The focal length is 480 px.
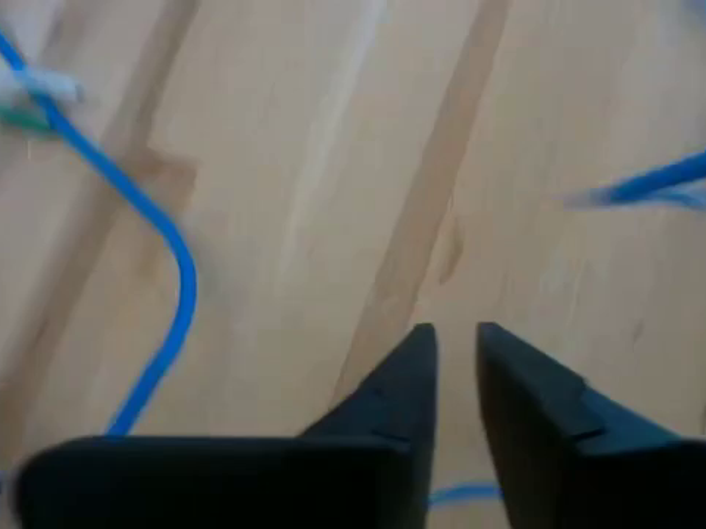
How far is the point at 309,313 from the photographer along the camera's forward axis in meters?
0.158

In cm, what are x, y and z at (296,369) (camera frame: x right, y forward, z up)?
(-1.8, 15.4, -3.3)

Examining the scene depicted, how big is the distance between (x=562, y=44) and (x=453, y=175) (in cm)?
6.4

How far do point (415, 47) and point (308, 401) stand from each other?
133 millimetres

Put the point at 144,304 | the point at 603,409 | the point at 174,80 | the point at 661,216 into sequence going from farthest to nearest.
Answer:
the point at 174,80 → the point at 144,304 → the point at 661,216 → the point at 603,409

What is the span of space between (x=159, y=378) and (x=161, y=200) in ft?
0.210

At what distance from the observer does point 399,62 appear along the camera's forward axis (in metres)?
0.178

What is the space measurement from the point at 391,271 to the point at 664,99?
0.111m

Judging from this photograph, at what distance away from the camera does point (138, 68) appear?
0.658 feet

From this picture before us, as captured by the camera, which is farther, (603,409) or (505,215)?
(505,215)

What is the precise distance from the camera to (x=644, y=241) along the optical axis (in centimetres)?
14.3

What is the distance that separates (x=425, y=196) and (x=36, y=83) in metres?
0.166

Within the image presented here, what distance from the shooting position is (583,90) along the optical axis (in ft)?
0.524

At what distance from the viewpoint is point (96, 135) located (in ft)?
0.641

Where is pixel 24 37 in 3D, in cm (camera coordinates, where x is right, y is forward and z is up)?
(-13.8, 21.7, 9.6)

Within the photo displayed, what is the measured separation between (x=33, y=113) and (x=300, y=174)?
11.6cm

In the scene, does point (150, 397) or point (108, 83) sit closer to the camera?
point (150, 397)

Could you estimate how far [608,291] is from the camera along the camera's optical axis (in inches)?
5.57

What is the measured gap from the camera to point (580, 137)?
0.511ft

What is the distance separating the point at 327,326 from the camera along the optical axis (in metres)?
0.156

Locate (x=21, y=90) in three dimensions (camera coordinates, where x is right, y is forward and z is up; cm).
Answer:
(-13.3, 20.6, 7.0)

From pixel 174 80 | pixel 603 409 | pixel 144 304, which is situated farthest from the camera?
pixel 174 80
